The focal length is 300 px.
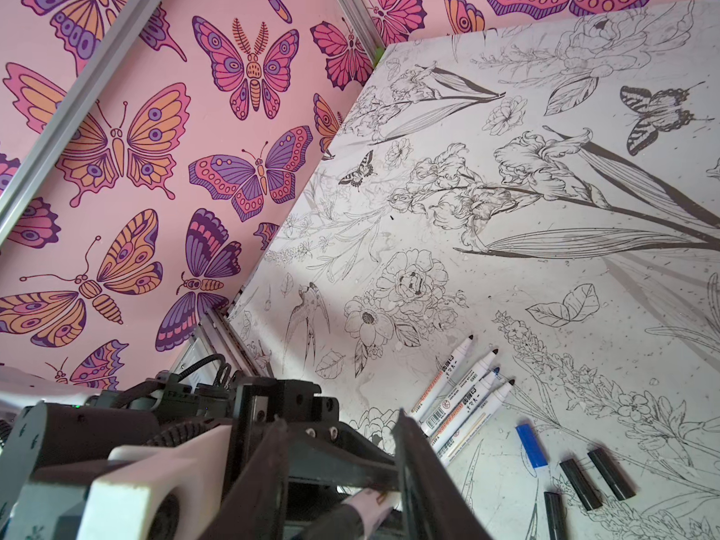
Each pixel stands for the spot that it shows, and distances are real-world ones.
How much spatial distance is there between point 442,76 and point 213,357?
0.631m

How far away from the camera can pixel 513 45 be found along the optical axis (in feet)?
1.650

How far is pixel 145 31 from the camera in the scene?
0.466 meters

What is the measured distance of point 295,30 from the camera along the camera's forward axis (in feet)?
2.025

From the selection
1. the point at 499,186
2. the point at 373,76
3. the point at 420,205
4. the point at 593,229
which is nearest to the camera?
the point at 593,229

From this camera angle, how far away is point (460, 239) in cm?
43.0

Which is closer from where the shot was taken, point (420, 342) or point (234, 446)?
point (234, 446)

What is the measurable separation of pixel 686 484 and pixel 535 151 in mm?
345

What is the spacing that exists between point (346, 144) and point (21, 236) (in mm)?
587

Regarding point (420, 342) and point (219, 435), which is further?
point (420, 342)

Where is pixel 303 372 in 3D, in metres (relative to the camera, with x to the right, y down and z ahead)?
(-0.094, 0.156, 0.494)

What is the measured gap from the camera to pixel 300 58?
2.118ft

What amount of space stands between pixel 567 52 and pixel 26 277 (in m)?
0.906

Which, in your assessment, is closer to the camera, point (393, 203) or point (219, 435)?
point (219, 435)

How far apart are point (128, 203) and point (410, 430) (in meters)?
0.646

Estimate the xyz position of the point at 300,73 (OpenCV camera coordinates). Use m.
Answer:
(-0.134, -0.407, 0.655)

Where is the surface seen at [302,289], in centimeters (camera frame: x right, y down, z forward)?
(-11.1, 3.3, 56.7)

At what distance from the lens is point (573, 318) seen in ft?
1.092

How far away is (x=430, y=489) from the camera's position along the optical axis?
0.224ft

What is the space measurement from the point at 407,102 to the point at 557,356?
48.3 cm

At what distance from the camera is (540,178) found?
1.319 ft

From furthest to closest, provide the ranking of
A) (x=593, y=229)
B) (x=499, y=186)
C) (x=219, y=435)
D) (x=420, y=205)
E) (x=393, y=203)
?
(x=393, y=203) > (x=420, y=205) > (x=499, y=186) > (x=593, y=229) > (x=219, y=435)

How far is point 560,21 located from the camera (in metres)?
0.472
